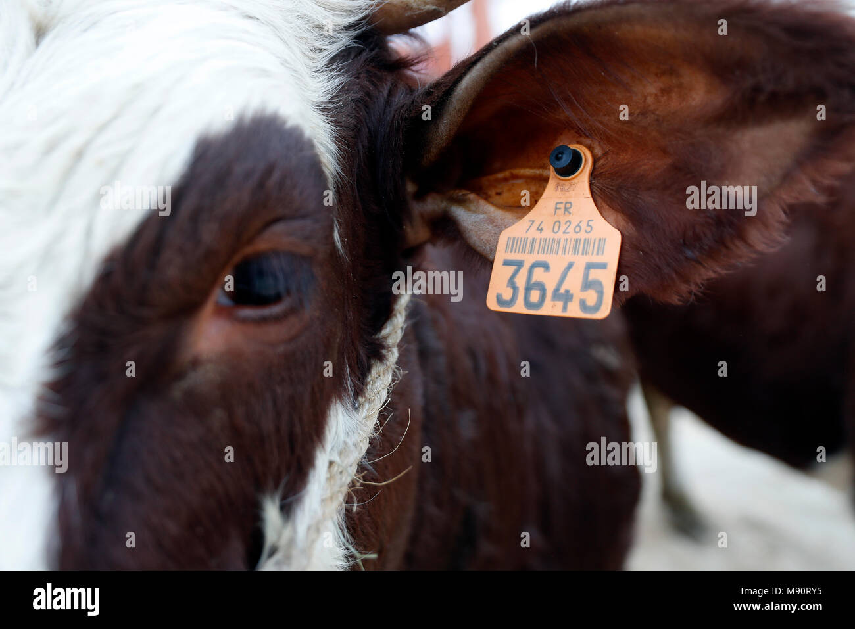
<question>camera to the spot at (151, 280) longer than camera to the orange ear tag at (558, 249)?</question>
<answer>no</answer>
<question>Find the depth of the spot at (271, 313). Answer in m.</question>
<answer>Around 0.395 meters.</answer>
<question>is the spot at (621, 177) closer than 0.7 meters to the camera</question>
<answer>yes</answer>
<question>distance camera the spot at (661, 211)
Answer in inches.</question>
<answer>I'd say 17.3 inches.</answer>
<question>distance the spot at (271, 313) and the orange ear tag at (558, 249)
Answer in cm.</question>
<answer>Best guess: 12.5 centimeters.</answer>
